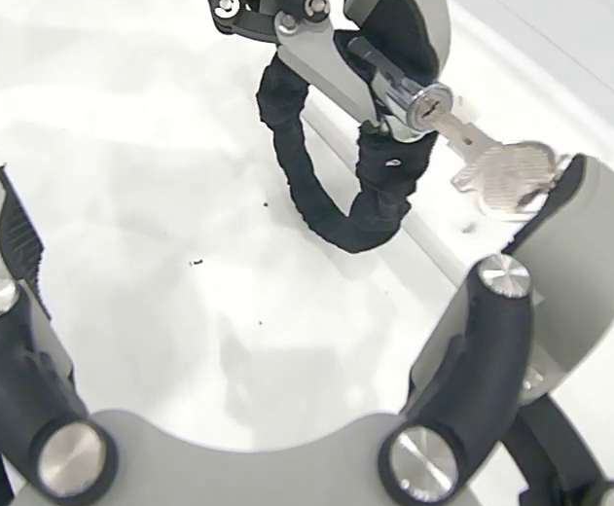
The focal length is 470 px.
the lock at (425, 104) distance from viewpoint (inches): 6.3
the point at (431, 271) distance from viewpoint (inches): 17.5
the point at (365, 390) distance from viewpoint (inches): 16.5
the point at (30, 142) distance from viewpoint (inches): 17.8
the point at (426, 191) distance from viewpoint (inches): 16.8
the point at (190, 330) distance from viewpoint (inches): 16.7
